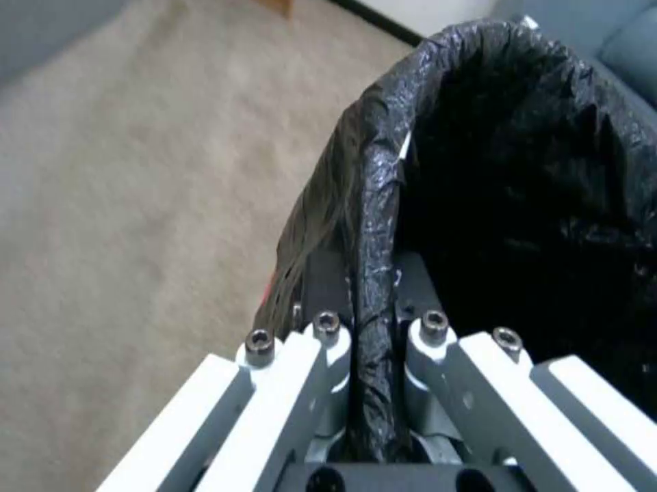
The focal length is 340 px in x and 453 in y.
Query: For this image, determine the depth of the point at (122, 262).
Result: 476mm
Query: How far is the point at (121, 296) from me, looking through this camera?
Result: 450mm
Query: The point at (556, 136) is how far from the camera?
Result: 174mm
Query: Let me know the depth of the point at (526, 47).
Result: 151mm
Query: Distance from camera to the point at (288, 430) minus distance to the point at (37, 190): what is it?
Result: -419mm
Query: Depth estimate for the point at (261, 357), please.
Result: 81mm
